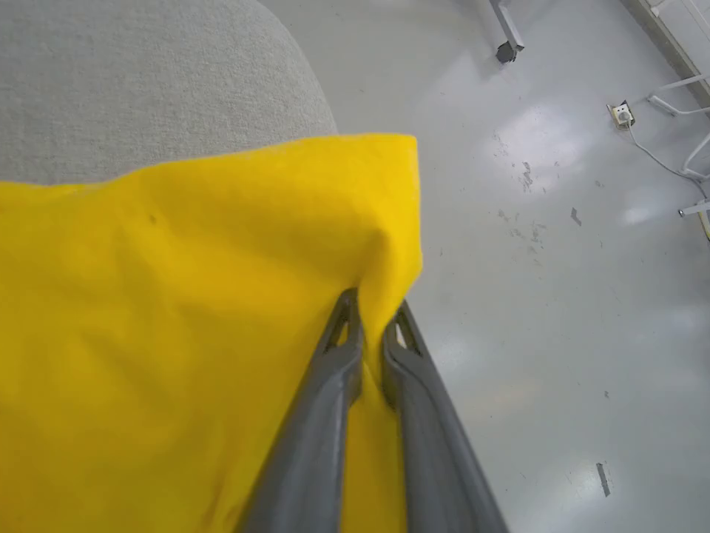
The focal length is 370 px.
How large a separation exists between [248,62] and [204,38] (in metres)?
0.03

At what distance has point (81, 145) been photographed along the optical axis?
0.17 metres

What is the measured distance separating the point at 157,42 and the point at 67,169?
4.14 inches

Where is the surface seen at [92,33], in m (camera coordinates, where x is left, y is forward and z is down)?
(0.146, 0.198, -0.130)

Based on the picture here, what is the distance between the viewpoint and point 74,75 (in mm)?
183

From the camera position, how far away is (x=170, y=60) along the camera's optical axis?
21.8cm

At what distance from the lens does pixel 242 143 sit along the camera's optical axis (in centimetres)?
22.5

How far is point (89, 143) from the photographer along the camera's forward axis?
0.577ft

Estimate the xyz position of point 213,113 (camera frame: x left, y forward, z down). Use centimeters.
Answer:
(8.5, 22.1, -9.2)

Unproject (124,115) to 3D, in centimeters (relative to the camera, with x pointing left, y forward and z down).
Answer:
(12.1, 19.0, -7.9)

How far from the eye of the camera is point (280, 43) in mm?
288

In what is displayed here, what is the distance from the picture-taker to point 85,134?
0.18 metres

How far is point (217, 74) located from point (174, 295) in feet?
0.57

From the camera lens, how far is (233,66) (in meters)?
0.24

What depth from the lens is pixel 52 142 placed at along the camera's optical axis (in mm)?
167

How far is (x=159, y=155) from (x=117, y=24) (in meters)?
0.09

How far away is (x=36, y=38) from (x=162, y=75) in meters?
0.06
